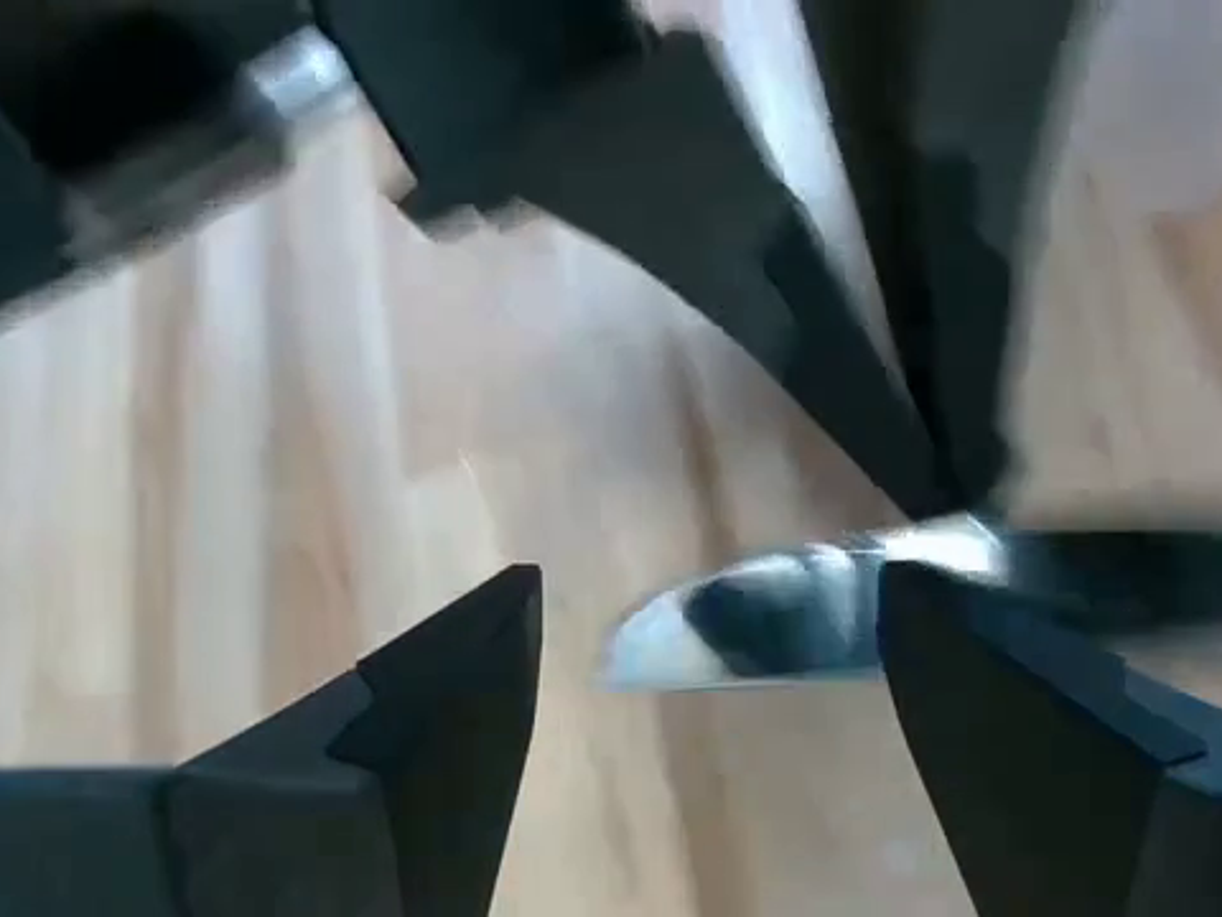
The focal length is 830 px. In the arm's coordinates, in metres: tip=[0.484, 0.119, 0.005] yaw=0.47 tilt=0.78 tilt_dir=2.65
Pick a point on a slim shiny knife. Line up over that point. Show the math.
Slim shiny knife: at (805, 612)
Where the gripper would land: (763, 609)
Offset right in the image ≈ 0.006 m
Offset up in the image ≈ -0.001 m
Image right, in the arm's axes = (cos(yaw), sin(yaw)) = (cos(0.47), sin(0.47)) = (0.892, 0.453)
Image up, in the arm's axes = (-sin(yaw), cos(yaw)) = (-0.453, 0.892)
Move = offset right × image right + offset up × image up = 0.006 × (0.892, 0.453) + (-0.001) × (-0.453, 0.892) = (0.006, 0.002) m
Target = tip + move = (0.484, 0.119) + (0.006, 0.002) = (0.490, 0.121) m
Distance to move = √(0.006² + 0.002²) = 0.006 m
Lined up before moving (within 0.02 m)? 0.006 < 0.02, so yes
